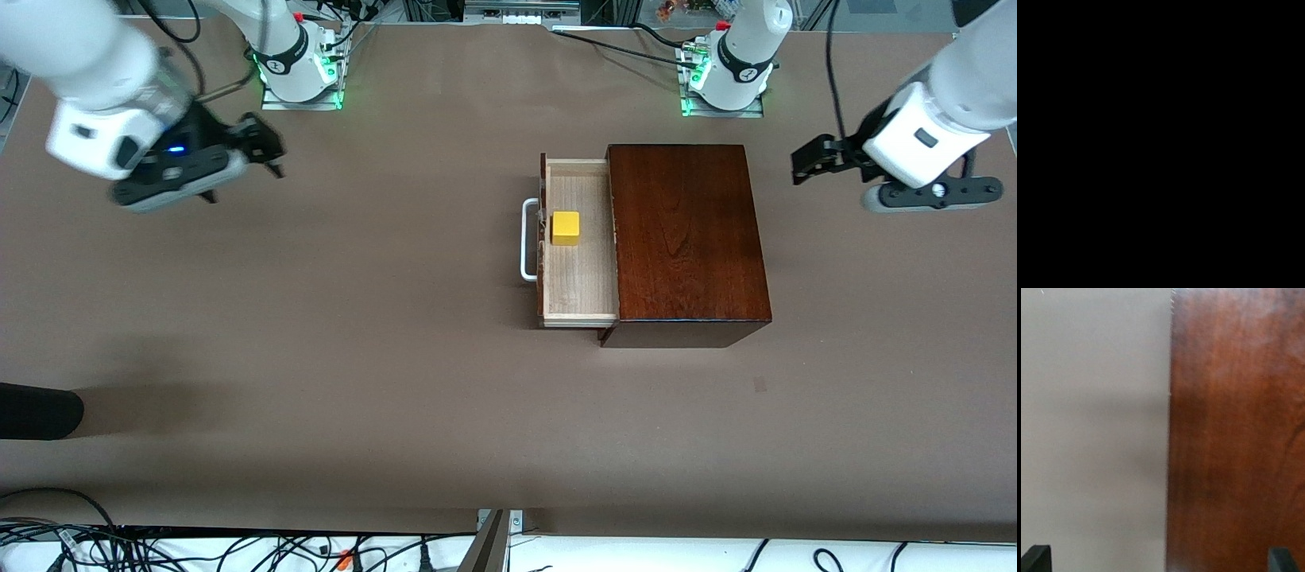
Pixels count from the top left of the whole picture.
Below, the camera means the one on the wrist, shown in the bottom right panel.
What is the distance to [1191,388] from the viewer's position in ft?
1.187

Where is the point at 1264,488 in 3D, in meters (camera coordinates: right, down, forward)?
(0.109, 0.063, 0.391)

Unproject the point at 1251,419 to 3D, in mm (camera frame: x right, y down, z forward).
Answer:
(90, -11, 368)

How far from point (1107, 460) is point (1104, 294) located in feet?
0.860

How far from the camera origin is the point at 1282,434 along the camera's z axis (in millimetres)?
370

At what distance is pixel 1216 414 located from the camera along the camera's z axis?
36.8cm

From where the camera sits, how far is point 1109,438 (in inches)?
23.88

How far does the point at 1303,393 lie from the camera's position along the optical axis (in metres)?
0.356

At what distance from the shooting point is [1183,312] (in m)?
0.340

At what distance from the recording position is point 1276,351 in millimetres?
345

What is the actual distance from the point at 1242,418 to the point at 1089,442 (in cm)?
31.6

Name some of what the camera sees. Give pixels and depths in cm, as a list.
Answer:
- box (1295, 431): 36.8 cm

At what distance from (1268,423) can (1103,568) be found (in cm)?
46.2

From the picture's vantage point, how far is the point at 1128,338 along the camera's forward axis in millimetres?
556

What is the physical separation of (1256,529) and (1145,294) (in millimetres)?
359

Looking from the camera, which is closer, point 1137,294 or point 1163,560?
point 1137,294

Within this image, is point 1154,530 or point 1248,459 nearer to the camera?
point 1248,459

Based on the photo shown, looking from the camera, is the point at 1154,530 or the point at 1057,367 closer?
the point at 1057,367
